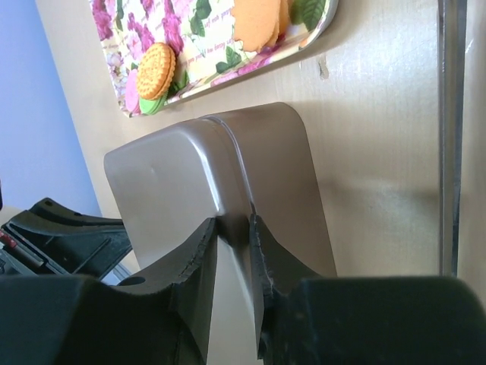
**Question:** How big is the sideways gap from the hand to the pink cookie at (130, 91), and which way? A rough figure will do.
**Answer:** 5 in left, more or less.

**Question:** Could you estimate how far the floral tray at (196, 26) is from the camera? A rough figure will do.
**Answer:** About 9 in.

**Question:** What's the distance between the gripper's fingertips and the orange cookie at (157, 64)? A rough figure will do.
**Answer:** Looks like 6 in.

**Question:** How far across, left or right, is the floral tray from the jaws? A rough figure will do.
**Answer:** 1 in left, roughly.

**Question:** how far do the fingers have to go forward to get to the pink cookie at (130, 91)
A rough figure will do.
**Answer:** I'd say 8 in.

